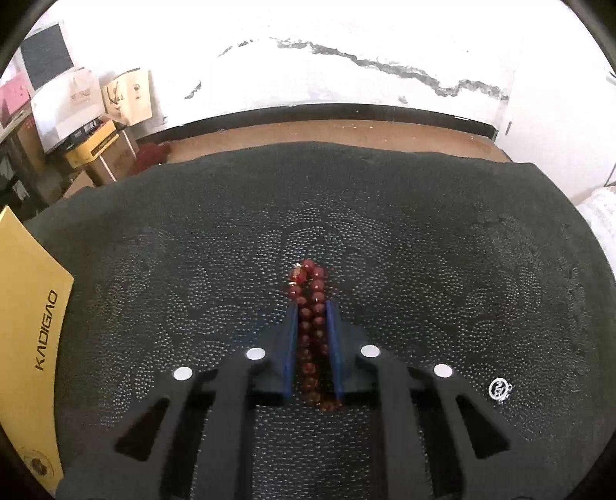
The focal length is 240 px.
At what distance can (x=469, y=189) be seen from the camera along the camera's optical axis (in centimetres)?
18.5

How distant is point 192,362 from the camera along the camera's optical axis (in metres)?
0.110

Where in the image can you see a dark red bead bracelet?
(313, 319)

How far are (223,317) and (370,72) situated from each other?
4.527ft

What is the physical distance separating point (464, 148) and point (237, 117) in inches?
53.30

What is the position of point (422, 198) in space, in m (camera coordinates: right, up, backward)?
(0.095, 0.042, -0.176)

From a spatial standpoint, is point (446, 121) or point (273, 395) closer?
point (273, 395)

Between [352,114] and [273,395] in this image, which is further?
[352,114]

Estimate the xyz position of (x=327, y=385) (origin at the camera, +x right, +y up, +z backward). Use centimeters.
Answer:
(0.9, -6.7, -10.2)

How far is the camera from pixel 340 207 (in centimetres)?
17.2

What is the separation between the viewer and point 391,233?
0.513 ft

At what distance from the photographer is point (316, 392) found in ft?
0.328

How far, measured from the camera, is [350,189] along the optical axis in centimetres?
18.5

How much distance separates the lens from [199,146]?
45.72 inches

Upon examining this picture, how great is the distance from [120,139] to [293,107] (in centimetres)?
101.5

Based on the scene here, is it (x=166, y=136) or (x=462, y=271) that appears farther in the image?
(x=166, y=136)

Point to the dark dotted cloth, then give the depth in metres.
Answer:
[424, 249], 0.147 metres

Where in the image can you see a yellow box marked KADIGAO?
[31,308]

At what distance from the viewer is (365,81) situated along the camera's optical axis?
103.6 cm

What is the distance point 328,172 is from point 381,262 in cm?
9.9

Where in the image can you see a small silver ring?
[499, 389]
